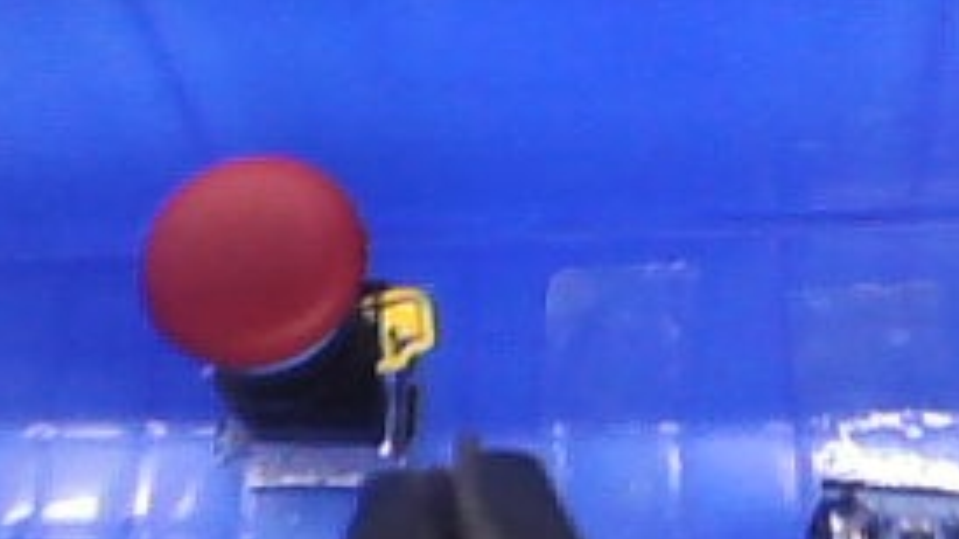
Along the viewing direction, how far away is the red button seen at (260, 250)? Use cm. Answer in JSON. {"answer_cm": 27.5}
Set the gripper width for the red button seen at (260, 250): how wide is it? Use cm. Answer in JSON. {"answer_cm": 3.6}
